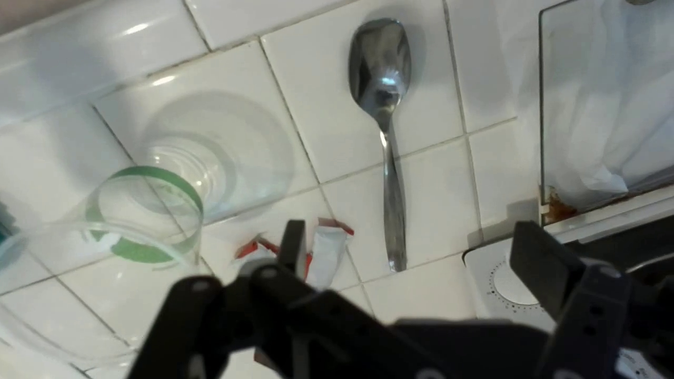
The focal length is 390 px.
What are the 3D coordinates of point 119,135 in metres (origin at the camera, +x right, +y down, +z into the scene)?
(-0.141, -0.036, 0.249)

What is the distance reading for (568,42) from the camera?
9.15 inches

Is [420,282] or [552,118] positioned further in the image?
[420,282]

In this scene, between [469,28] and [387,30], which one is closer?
[387,30]

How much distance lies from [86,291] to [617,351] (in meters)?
0.359

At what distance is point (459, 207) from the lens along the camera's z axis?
1.016 feet

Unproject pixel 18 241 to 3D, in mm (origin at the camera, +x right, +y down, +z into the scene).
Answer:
(-234, 38, 283)

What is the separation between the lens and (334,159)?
27.5cm

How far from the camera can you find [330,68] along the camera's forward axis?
0.241 meters

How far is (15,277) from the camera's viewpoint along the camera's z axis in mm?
302

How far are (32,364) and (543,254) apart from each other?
44.0 centimetres

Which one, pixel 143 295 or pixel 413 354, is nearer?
pixel 413 354

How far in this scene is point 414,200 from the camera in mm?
302

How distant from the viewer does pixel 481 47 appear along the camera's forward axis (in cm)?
24.4

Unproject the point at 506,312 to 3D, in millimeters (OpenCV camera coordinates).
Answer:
(117, 85, 267)

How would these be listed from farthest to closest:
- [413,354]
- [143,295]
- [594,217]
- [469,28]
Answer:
1. [143,295]
2. [594,217]
3. [469,28]
4. [413,354]

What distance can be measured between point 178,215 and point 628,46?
29.0 centimetres

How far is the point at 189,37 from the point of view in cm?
22.3

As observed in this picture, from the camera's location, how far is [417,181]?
293 mm

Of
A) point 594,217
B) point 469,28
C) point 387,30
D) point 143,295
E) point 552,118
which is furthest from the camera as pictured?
point 143,295

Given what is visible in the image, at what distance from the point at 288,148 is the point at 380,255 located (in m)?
0.126

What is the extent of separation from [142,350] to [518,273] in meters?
0.135

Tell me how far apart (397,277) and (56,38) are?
297 millimetres
